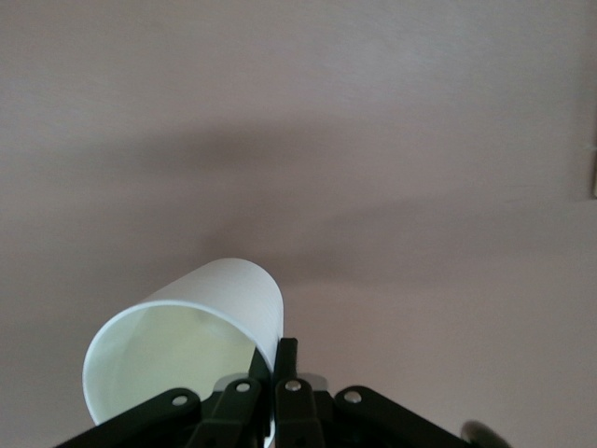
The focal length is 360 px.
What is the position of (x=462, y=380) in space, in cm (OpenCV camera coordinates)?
(14.4, 13.9, 32.1)

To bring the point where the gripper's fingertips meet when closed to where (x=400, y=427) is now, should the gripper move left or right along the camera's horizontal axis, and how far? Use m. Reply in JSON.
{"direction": "right", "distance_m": 0.037}

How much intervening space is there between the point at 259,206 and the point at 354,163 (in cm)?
7.7

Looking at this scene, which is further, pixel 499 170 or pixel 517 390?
pixel 517 390

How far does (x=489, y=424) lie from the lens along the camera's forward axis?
1.100ft

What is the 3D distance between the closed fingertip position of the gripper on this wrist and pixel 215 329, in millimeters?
79

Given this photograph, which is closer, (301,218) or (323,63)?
(323,63)

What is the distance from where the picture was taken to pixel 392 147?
0.844 feet

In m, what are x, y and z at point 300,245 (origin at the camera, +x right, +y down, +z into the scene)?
(0.000, 0.016, 0.282)

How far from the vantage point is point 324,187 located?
0.267 m

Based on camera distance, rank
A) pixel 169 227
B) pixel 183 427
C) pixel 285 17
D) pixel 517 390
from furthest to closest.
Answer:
1. pixel 517 390
2. pixel 169 227
3. pixel 285 17
4. pixel 183 427

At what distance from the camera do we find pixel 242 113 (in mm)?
252

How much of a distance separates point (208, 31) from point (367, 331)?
25.7 cm

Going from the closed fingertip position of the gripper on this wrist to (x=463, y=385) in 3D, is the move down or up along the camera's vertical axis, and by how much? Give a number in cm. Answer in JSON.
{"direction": "down", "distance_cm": 8.5}

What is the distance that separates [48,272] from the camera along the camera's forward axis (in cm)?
29.4

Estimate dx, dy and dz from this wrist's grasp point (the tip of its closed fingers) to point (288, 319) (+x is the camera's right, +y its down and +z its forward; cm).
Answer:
(0.1, 1.9, 14.0)

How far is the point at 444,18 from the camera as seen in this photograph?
0.756 feet

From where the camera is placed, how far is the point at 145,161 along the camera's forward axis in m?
0.264

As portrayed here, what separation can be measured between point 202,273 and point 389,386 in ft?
0.744

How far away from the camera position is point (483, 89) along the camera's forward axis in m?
0.244

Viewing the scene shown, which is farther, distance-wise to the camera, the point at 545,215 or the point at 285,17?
the point at 545,215

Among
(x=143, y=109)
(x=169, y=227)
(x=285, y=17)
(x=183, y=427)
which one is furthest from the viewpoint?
(x=169, y=227)

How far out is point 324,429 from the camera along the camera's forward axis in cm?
10.5

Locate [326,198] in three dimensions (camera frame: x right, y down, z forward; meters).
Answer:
(0.019, -0.020, 0.270)

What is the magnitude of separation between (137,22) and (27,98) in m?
0.097

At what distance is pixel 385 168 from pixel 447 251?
0.084 m

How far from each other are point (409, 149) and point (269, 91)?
106 mm
